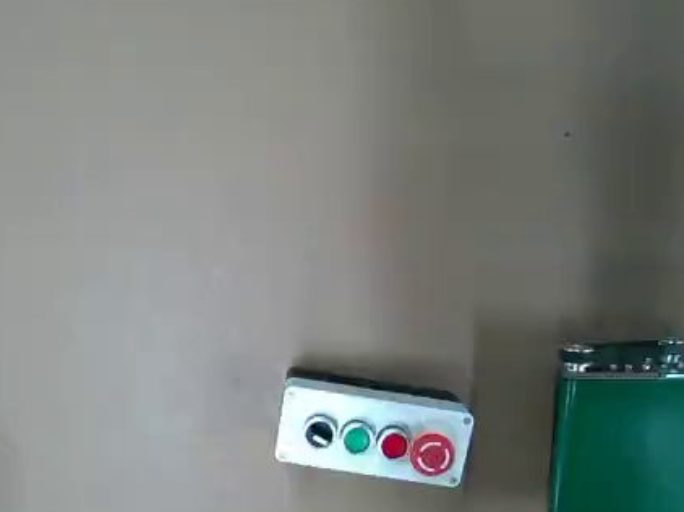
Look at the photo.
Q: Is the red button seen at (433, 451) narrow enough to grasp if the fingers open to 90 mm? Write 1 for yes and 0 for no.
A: 1
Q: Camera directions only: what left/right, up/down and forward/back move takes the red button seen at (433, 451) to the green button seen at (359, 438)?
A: left 63 mm, up 10 mm and forward 9 mm
